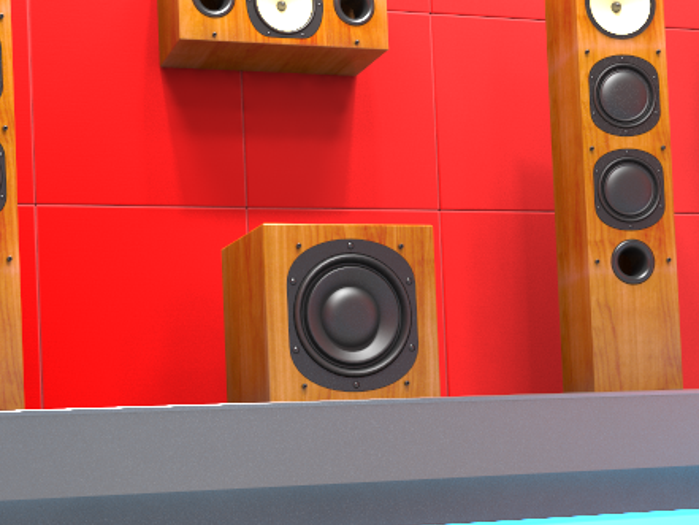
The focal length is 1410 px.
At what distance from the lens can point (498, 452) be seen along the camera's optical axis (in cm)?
267

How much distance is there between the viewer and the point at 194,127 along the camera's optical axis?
3.39m

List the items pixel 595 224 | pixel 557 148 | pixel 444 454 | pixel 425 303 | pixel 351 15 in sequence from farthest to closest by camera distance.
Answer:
pixel 351 15
pixel 557 148
pixel 595 224
pixel 425 303
pixel 444 454

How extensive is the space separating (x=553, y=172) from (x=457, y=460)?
96 centimetres

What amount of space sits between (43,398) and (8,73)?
81 cm

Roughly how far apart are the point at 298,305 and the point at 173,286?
644mm

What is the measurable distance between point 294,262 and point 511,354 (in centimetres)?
98

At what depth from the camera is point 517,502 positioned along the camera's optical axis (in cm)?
288

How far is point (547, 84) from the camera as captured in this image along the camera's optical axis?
146 inches

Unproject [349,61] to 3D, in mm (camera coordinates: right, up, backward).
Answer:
(0, 475, -3403)

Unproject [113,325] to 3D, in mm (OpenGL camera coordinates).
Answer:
(-548, -148, -3258)

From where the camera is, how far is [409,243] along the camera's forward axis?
286 cm

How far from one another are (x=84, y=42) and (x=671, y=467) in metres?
1.65

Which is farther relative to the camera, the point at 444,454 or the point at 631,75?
the point at 631,75

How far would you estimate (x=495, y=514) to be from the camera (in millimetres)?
2866

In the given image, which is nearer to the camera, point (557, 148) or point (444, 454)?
point (444, 454)

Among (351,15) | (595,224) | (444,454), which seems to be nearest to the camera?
(444,454)

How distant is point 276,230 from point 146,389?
69 cm

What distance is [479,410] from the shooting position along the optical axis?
267 cm

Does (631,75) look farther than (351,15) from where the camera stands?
No

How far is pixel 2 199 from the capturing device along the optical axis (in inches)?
107

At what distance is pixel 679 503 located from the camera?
301 cm

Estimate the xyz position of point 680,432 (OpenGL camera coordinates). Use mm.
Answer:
(664, -340, -2802)
